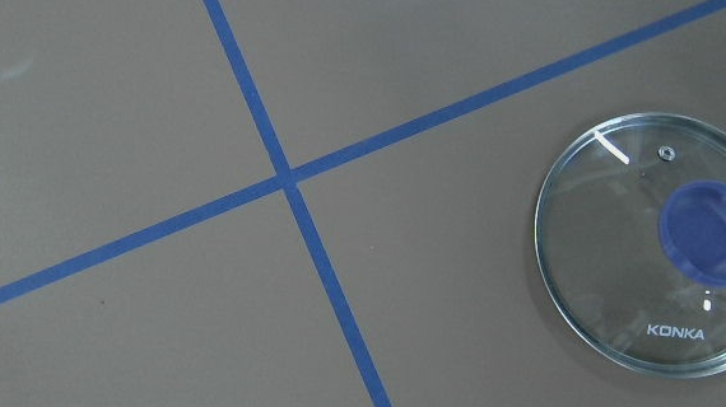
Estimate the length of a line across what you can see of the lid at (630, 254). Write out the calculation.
True size: about 16.8 cm
Endpoints: (630, 116), (630, 366)
Size in the image = 366 - 116 = 250 px
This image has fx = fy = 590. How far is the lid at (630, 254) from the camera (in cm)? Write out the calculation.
Distance from the camera = focal length * true size / size in the image = 590 * 16.8 / 250 = 39.6 cm
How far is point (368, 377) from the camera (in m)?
0.376
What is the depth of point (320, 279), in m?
0.387
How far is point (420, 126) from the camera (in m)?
0.407
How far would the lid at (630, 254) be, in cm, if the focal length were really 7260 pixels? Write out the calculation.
Distance from the camera = focal length * true size / size in the image = 7260 * 16.8 / 250 = 487.9 cm
